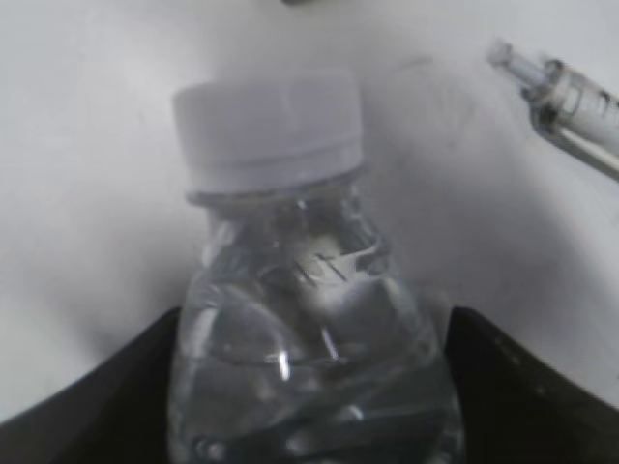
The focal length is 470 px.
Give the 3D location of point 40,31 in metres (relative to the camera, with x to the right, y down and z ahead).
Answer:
(-0.061, -0.041, 0.108)

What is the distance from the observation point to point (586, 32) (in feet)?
0.368

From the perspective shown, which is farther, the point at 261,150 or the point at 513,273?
the point at 513,273

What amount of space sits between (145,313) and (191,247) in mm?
23

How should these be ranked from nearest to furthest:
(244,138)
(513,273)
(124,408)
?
(124,408), (244,138), (513,273)

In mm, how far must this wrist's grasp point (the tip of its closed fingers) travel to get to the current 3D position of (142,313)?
48

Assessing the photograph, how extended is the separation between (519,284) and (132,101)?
0.361 ft

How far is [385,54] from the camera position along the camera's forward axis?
112mm

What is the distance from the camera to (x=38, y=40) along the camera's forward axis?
10.8 cm

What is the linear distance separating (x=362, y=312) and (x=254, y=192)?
0.036m

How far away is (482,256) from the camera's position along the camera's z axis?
0.417 ft

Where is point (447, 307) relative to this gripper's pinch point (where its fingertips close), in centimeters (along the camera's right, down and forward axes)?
(3.5, -0.6, 0.9)

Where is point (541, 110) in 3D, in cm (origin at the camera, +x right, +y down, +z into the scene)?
(5.5, -2.4, 11.4)

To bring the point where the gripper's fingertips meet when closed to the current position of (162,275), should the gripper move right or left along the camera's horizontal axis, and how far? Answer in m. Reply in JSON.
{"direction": "left", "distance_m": 0.041}

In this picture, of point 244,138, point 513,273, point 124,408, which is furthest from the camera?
point 513,273

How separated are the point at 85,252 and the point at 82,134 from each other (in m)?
0.030

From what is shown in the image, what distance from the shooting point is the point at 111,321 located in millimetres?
128

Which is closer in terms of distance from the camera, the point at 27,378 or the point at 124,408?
the point at 124,408

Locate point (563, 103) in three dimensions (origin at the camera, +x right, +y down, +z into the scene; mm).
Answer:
(61, -26, 115)

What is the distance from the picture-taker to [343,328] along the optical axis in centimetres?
9.8

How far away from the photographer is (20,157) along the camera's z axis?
0.377 feet

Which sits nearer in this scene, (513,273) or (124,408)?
(124,408)

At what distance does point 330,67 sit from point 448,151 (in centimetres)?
3.6

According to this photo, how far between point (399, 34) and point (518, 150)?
0.041 m

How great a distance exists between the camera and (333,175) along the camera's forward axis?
4.38 inches

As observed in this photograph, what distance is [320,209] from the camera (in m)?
0.112
